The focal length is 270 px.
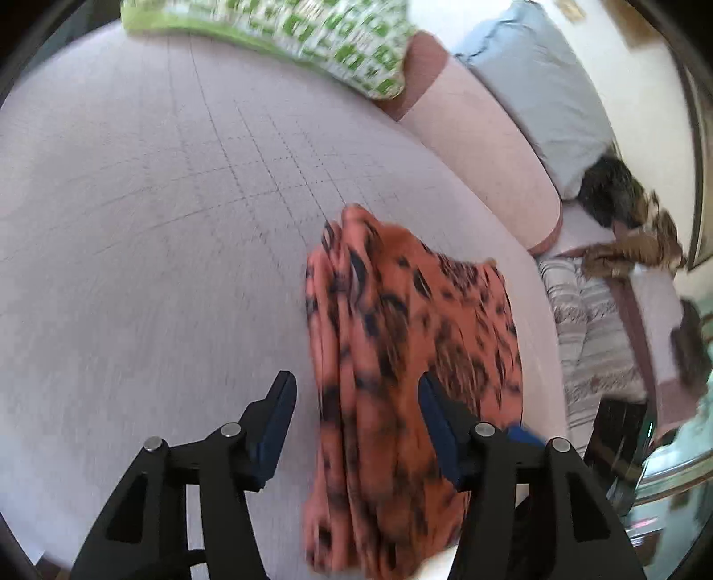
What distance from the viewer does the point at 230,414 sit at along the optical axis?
0.149 meters

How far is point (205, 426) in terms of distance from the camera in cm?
13.7

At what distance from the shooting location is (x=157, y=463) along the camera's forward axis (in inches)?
2.14

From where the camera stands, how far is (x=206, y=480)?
0.054 metres

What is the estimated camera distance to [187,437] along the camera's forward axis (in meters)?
0.126

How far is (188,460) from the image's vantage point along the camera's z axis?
62 mm

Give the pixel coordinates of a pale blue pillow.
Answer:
[534, 89]

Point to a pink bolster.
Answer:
(481, 147)
